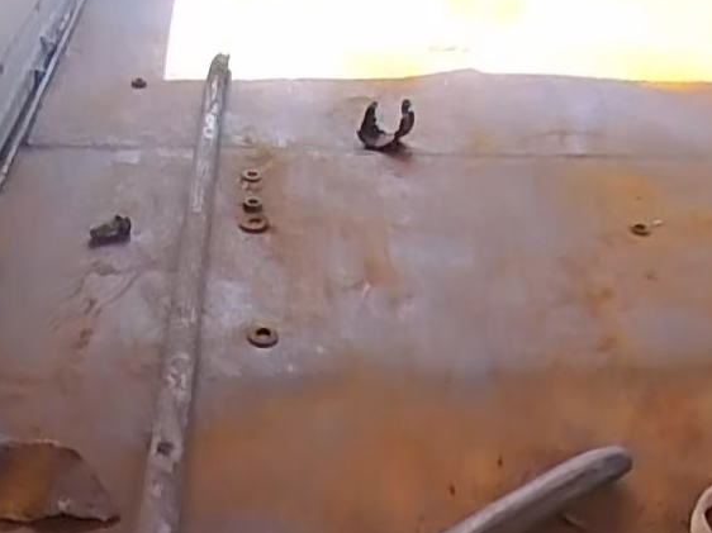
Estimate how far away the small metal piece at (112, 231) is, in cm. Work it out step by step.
Opposite edges: (89, 234), (131, 227)
True span ≈ 4.2 cm
Apparent span = √((131 − 89)² + (234 − 227)²) = 43 px
Focal length ≈ 850 px
Depth = focal length × true span / apparent span = 850 × 4.2 / 43 = 83.0 cm
